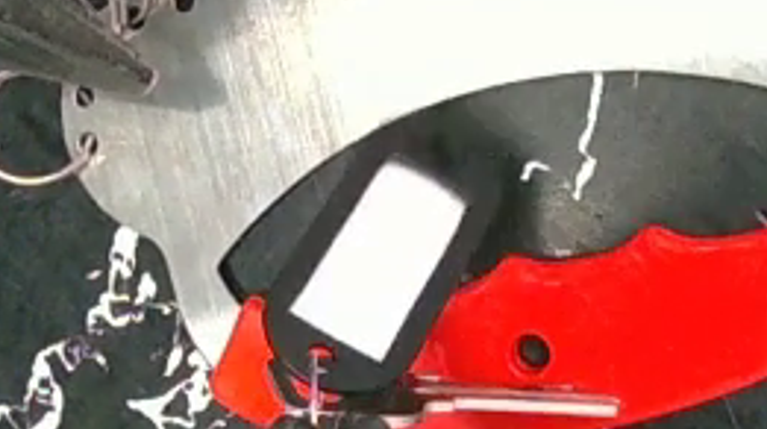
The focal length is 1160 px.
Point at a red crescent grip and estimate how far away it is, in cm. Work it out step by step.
Position in the image: (668, 321)
Opposite edges: (637, 235), (685, 407)
Size in pixels = √((685 − 637)² + (407 − 235)²) = 179 px
Real size ≈ 2.7 cm
Depth = focal length × real size / size in pixels = 1160 × 2.7 / 179 = 17.5 cm
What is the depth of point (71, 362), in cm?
22.1
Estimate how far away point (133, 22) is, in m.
0.20
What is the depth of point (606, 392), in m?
0.18
